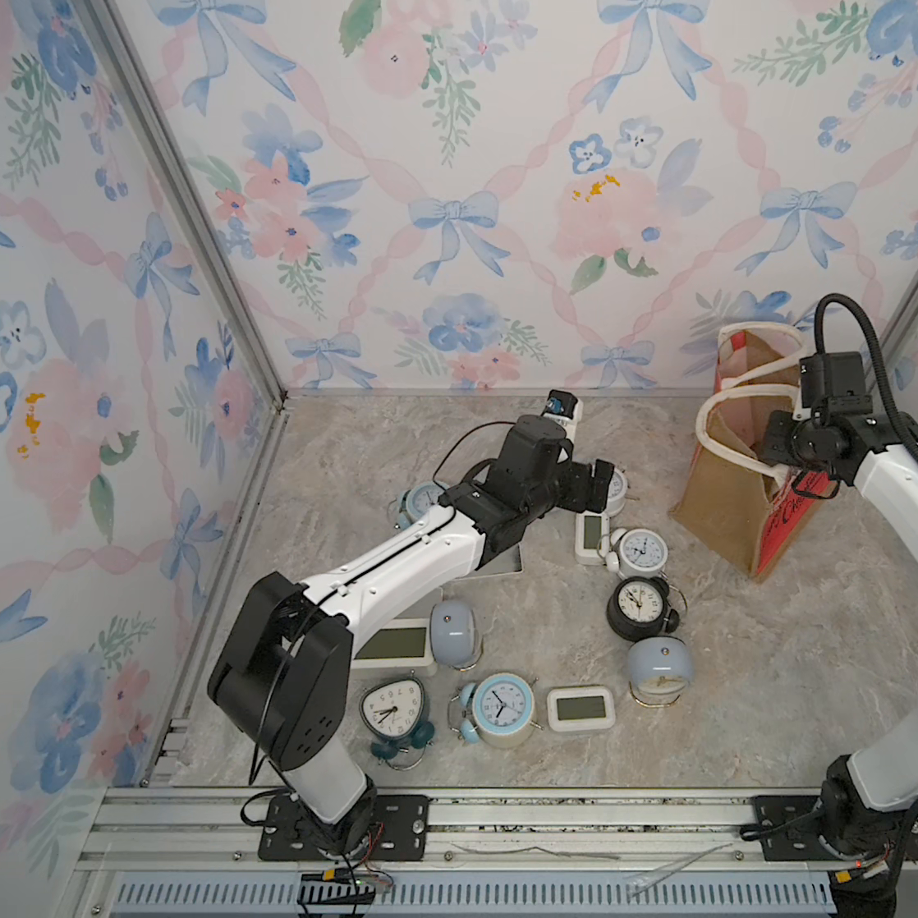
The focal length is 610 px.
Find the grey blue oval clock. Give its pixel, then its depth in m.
(452, 628), 0.831 m
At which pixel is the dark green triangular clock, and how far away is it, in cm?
(393, 709), 80.9 cm
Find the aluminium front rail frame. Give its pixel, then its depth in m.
(484, 835), 0.765 m
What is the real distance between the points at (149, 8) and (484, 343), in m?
0.66
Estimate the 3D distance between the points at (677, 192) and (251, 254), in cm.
70.4
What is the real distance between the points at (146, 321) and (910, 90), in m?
1.11
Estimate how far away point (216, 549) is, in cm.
105.9
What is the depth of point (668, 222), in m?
0.99
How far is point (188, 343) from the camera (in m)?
0.98
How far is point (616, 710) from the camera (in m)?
0.84
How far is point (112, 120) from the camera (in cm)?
79.8
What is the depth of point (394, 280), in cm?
107.6
